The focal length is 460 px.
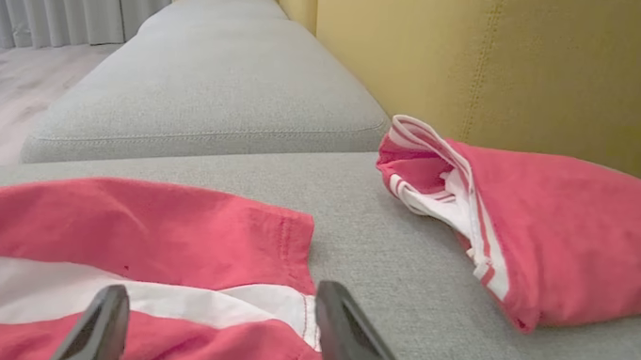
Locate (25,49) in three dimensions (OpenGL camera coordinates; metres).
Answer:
(-2.229, 1.035, -3.361)

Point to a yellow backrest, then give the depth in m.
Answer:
[554, 8], 0.581 m

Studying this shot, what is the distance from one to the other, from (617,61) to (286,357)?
57.7cm

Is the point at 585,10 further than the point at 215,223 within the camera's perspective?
Yes

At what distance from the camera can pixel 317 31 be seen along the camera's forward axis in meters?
1.58

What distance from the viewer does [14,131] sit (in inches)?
64.67

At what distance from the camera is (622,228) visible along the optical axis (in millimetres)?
292

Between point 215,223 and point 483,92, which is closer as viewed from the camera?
point 215,223

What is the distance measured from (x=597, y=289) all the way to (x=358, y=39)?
88.0cm

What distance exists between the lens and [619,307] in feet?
0.83

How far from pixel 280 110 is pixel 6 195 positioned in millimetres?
527

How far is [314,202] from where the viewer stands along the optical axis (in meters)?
0.35

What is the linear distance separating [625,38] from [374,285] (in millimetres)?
493

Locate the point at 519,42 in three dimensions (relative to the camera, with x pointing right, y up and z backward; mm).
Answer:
(211, 146, -595)

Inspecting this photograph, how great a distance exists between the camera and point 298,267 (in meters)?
0.26

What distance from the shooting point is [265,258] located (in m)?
0.24

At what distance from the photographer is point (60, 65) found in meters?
2.82

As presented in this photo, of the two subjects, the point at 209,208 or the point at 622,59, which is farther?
the point at 622,59
